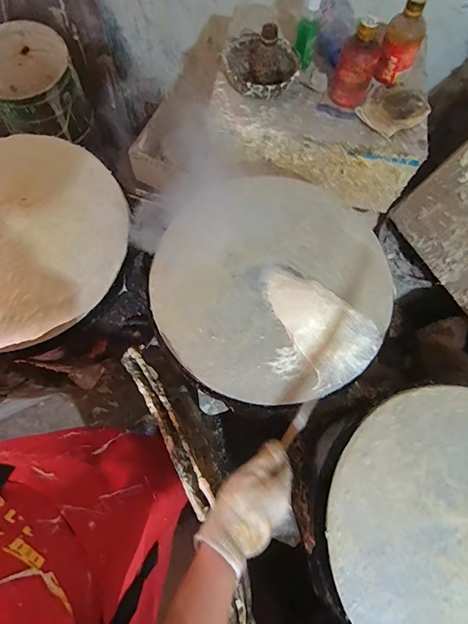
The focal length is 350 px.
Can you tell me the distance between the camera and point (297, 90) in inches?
28.06

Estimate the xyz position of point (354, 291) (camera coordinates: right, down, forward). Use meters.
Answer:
(0.191, -0.033, 0.558)

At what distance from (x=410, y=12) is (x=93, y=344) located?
84.3 centimetres

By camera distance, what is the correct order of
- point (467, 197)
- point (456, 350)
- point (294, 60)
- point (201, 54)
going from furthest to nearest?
point (201, 54), point (456, 350), point (467, 197), point (294, 60)

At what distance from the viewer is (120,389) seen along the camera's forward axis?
4.507ft

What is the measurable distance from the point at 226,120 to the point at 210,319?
0.416 m

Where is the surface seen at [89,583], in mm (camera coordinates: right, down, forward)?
(-150, 283, 367)

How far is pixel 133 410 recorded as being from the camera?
1341 mm

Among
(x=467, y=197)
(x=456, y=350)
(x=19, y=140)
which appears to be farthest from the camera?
(x=456, y=350)

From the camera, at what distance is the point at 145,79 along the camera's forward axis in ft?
4.690

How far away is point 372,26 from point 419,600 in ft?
2.727

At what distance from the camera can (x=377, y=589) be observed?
446 mm

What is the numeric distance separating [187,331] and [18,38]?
1.287 m

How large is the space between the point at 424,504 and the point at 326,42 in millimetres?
849

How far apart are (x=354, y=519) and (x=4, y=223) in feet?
2.257

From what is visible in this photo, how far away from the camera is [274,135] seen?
687mm

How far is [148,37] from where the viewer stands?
49.56 inches

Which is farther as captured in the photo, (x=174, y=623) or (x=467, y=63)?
(x=467, y=63)

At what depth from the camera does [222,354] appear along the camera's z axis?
52.7cm

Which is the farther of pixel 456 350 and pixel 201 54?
pixel 201 54

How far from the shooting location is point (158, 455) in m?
0.687

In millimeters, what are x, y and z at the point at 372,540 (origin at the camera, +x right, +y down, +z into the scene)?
(180, 297, 457)

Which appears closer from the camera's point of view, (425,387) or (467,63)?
(425,387)
